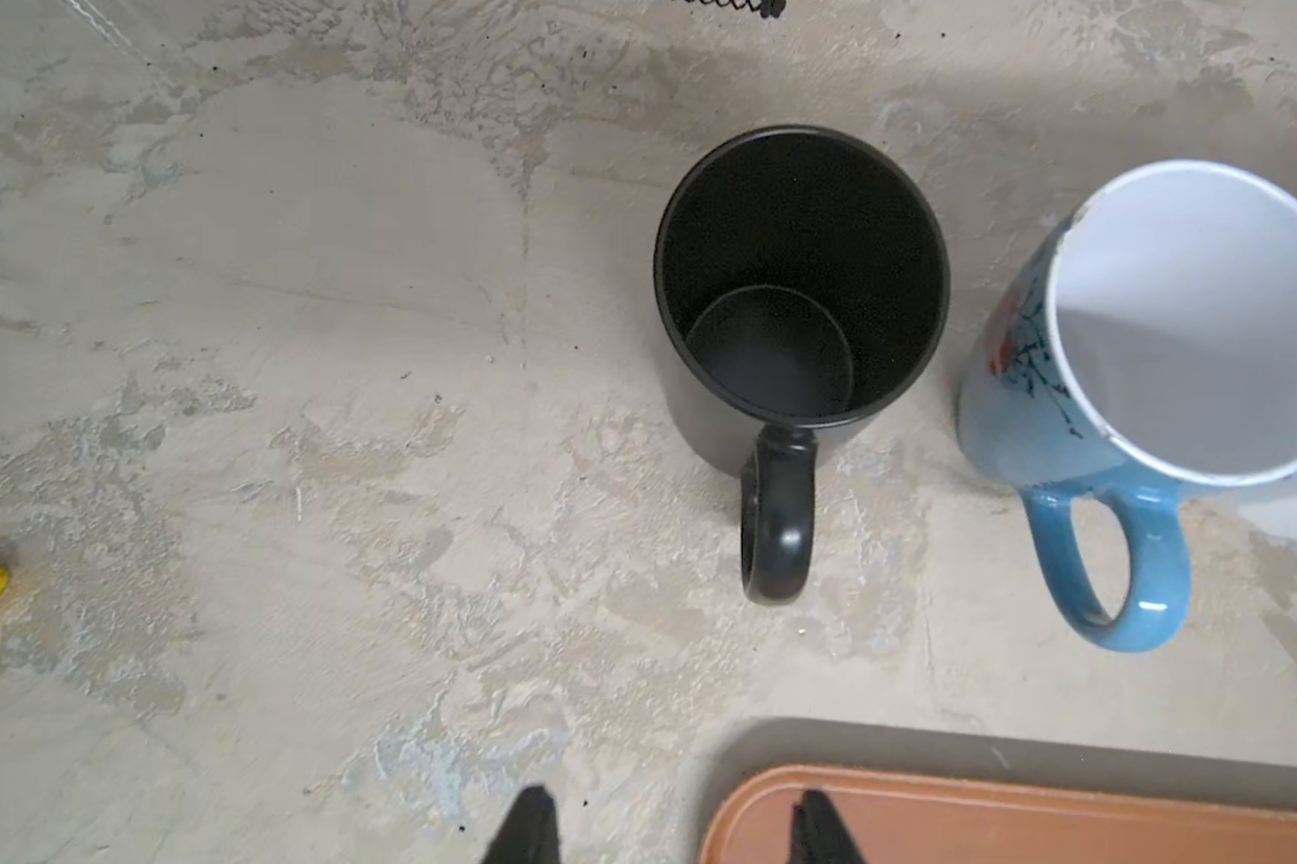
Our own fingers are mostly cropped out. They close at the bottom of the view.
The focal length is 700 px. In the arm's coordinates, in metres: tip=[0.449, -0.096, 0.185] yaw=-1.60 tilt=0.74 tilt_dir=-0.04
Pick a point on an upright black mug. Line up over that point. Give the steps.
Upright black mug: at (797, 293)
Going straight down, the gripper lands at: (684, 715)
Offset right in the picture ≈ 0.045 m
Offset up in the picture ≈ 0.149 m
Picture right, in the arm's axes = (cos(yaw), sin(yaw)) = (cos(-1.60), sin(-1.60)) = (-0.029, -1.000)
Picture up, in the arm's axes = (-sin(yaw), cos(yaw)) = (1.000, -0.029)
Move = offset right × picture right + offset up × picture up = 0.045 × (-0.029, -1.000) + 0.149 × (1.000, -0.029) = (0.148, -0.049) m
Goal = tip + move = (0.449, -0.096) + (0.148, -0.049) = (0.597, -0.145) m
Distance to move = √(0.148² + (-0.049)²) = 0.156 m
Already lined up (within 0.02 m)? 0.156 ≥ 0.02, so no
